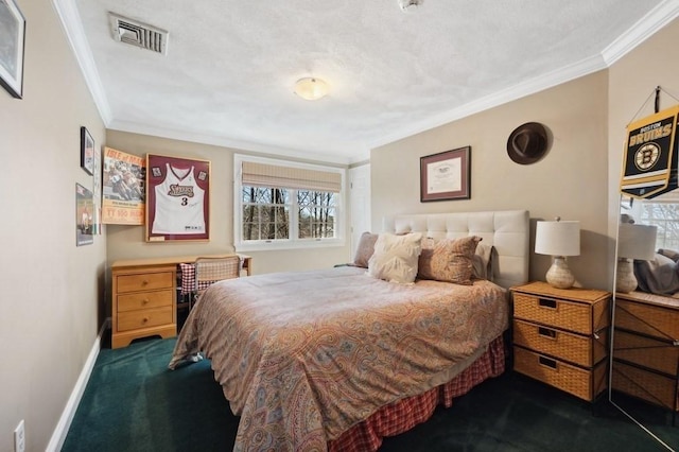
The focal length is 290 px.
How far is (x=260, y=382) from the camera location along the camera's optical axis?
3.82ft

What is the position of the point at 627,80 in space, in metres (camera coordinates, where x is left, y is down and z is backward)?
(-1.98, -1.00, -1.98)

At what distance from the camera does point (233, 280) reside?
7.94 ft

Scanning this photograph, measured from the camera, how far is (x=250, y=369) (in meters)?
1.30

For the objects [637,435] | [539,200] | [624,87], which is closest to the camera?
[637,435]

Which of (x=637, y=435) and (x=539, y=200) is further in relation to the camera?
(x=539, y=200)

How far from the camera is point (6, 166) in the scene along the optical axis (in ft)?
3.44

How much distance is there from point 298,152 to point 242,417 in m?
4.10

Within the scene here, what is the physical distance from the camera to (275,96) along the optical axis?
277cm

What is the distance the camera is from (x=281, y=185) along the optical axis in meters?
4.54

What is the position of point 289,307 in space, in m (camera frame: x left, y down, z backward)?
(0.29, 0.46, -1.63)

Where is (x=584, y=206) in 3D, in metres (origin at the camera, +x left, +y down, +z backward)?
(-1.91, -0.15, -2.26)

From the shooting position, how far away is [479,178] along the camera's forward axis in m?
2.94

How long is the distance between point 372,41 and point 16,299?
2.28 metres

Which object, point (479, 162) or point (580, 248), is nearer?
point (580, 248)

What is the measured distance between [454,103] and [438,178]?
2.62 feet

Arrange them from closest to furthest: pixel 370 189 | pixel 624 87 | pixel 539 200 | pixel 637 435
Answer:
1. pixel 637 435
2. pixel 624 87
3. pixel 539 200
4. pixel 370 189

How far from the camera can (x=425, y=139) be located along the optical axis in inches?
138

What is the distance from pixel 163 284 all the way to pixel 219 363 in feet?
5.91

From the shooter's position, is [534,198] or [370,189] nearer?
[534,198]

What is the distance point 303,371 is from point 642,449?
74.2 inches

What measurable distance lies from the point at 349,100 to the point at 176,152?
242 centimetres

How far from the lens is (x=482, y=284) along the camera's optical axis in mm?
2291
